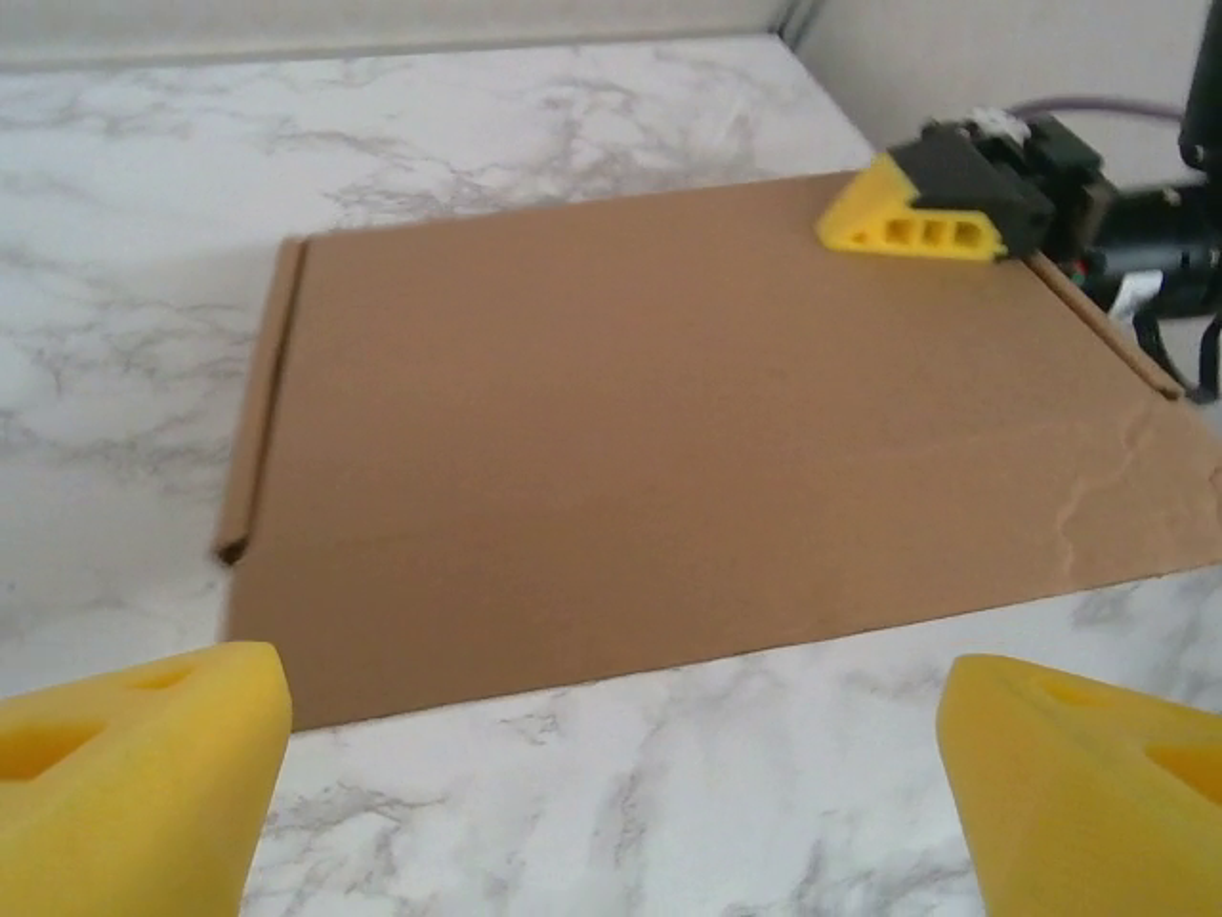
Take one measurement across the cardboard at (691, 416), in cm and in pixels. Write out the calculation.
Actual size ≈ 28.1 cm
Endpoints: (227, 497), (1125, 342)
Apparent size = √((1125 − 227)² + (497 − 342)²) = 911 px
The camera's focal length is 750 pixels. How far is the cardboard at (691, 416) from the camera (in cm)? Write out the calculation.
Distance from the camera = focal length × actual size ÷ apparent size = 750 × 28.1 ÷ 911 = 23.1 cm
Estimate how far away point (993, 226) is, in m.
0.27
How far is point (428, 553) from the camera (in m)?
0.20
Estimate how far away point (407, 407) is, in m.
0.23
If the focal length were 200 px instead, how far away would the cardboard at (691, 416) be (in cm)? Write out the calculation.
Distance from the camera = focal length × actual size ÷ apparent size = 200 × 28.1 ÷ 911 = 6.2 cm
